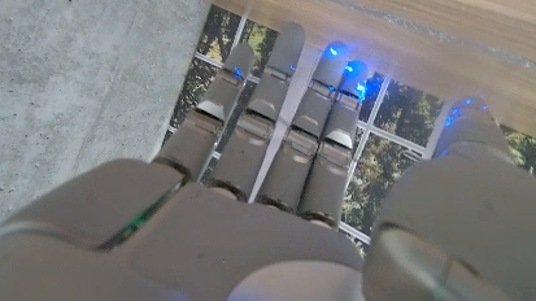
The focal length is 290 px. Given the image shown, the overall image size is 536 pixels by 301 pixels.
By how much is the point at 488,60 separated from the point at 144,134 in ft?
2.430

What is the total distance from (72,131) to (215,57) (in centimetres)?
34.5

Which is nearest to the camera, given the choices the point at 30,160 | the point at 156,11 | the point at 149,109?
the point at 30,160

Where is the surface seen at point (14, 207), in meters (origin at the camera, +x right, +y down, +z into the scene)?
(-0.473, 0.096, 0.600)

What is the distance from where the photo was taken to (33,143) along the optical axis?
0.574 metres

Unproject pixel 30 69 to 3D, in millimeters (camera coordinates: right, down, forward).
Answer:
(-393, -127, 517)

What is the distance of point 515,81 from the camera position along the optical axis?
328 mm

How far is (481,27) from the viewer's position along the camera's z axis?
26.8 centimetres

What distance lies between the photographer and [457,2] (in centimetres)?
25.1

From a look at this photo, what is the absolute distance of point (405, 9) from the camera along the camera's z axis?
1.005ft

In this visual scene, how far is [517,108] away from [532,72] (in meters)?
0.129

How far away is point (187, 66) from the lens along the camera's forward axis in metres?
0.795

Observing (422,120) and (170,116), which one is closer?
(422,120)

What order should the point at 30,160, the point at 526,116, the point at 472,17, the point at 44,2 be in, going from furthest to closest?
the point at 30,160 → the point at 44,2 → the point at 526,116 → the point at 472,17

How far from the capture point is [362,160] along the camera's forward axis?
59.6cm

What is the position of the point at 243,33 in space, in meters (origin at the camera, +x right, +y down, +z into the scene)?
(-0.059, -0.272, 0.728)

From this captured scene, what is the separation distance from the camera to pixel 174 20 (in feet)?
2.294

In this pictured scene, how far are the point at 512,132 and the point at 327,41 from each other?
0.374 metres

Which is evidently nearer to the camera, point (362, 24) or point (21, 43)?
point (362, 24)

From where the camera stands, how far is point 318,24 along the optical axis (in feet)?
1.614

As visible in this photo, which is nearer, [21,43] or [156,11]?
[21,43]

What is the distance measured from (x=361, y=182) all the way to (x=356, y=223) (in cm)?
8.0

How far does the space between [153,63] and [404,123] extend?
1.903ft
